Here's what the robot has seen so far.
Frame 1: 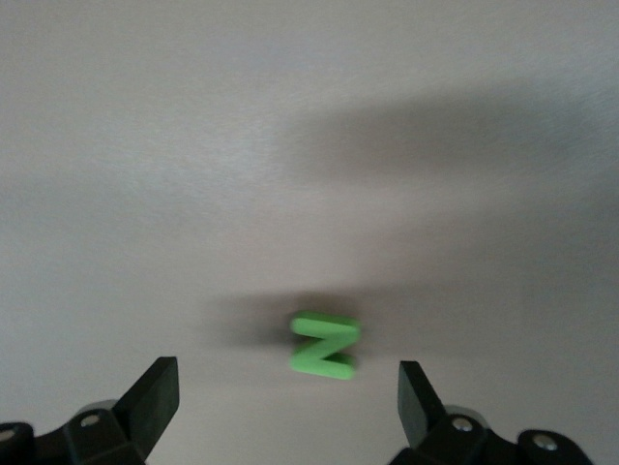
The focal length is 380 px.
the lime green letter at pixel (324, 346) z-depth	18.2 cm
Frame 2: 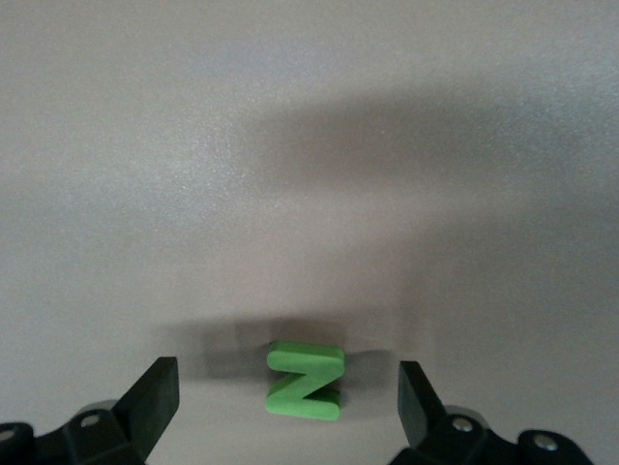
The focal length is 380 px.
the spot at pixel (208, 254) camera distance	14.9 cm
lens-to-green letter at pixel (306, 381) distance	14.9 cm
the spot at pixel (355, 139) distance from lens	13.6 cm
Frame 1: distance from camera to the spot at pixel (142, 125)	17.8 cm
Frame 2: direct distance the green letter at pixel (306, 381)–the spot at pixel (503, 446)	7.2 cm
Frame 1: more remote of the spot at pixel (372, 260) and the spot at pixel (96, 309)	The spot at pixel (96, 309)
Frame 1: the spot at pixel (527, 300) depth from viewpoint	17.0 cm
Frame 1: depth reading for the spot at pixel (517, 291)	17.0 cm
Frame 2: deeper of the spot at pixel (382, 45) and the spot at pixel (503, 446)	The spot at pixel (382, 45)
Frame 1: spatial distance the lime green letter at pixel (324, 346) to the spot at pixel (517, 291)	9.3 cm
